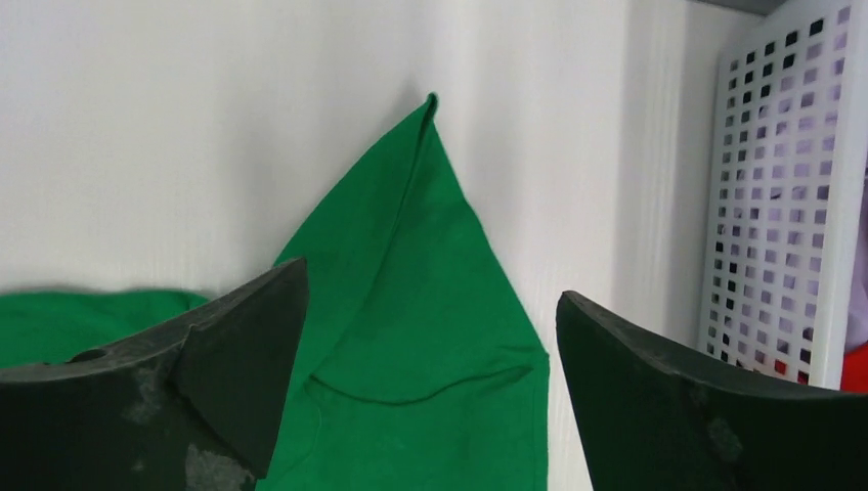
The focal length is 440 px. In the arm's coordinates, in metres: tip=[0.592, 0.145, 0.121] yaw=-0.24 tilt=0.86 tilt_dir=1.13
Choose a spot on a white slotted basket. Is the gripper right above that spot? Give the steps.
White slotted basket: pixel (778, 205)
Going straight down, the gripper lands at: (390, 270)
Offset right in the picture ≈ 0.183 m
Offset up in the picture ≈ 0.035 m
Picture right, in the arm's axes = (cos(yaw), sin(yaw)) = (cos(-0.24), sin(-0.24)) = (0.971, -0.238)
Picture up, in the arm's axes = (-sin(yaw), cos(yaw)) = (0.238, 0.971)
Move = offset right × picture right + offset up × picture up = 0.183 × (0.971, -0.238) + 0.035 × (0.238, 0.971) = (0.186, -0.010) m
New position = tip + move = (0.592, 0.145) + (0.186, -0.010) = (0.778, 0.135) m
Distance to move = √(0.186² + (-0.010)²) = 0.186 m
Lined up (within 0.02 m)? 0.186 ≥ 0.02, so no
